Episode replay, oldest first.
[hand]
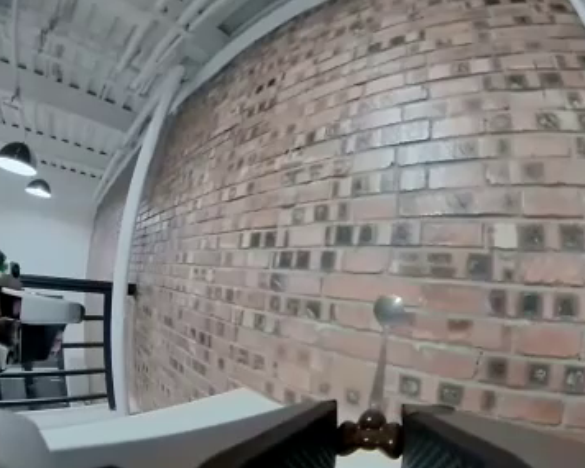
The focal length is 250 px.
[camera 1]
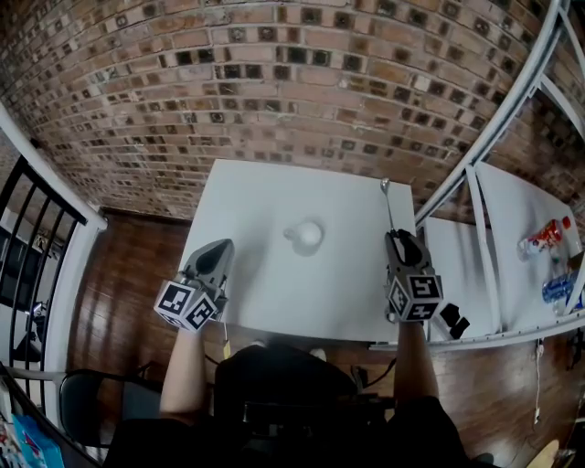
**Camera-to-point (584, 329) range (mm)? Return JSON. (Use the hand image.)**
{"answer_mm": 198}

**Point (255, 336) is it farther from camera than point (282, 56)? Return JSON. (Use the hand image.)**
{"answer": false}

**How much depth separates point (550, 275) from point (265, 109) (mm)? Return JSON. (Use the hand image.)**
{"answer_mm": 733}

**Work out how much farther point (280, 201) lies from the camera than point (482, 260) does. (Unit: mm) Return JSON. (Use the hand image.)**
{"answer_mm": 420}

